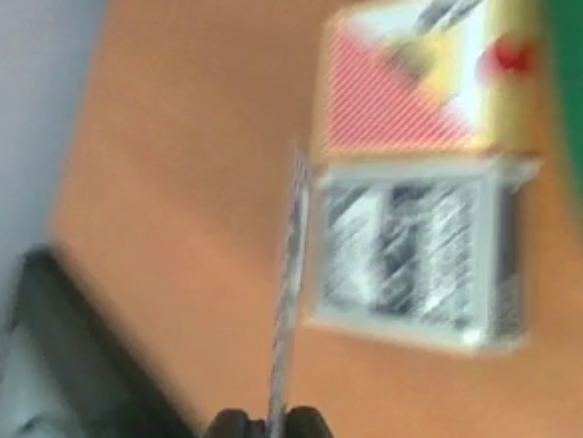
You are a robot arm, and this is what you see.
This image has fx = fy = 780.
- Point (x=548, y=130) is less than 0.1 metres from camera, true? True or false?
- false
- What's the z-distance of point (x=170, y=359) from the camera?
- 0.441 metres
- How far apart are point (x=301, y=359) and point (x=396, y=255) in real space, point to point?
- 0.089 metres
